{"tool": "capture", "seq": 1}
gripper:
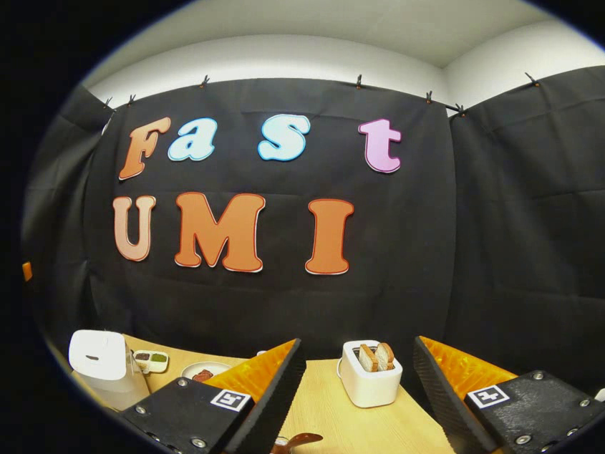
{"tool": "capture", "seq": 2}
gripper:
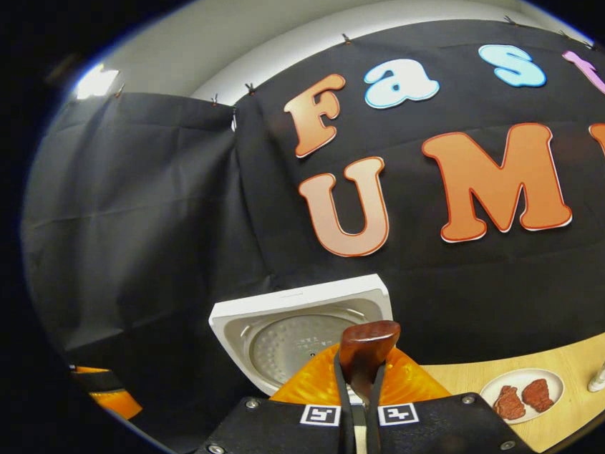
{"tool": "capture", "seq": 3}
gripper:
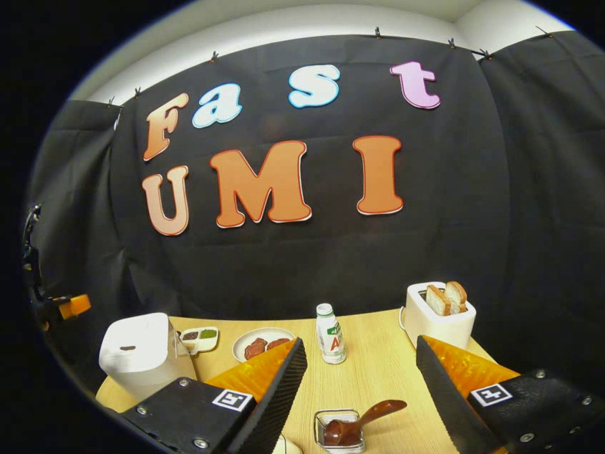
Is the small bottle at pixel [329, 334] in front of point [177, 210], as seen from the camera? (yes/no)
yes
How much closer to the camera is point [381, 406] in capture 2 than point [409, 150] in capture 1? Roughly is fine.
0.73m
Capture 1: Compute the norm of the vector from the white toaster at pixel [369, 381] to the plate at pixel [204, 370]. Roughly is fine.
0.54m
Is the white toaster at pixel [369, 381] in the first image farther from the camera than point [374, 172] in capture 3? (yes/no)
no
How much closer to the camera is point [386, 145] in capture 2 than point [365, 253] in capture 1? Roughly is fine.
0.23m
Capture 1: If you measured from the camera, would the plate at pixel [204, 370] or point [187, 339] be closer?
the plate at pixel [204, 370]
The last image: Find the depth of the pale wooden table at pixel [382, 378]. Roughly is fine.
0.38m
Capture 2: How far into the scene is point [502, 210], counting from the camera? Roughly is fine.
0.37m
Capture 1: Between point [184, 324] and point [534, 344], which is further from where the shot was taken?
point [184, 324]
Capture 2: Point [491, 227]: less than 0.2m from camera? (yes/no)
no
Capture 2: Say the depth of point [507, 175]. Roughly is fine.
0.35m
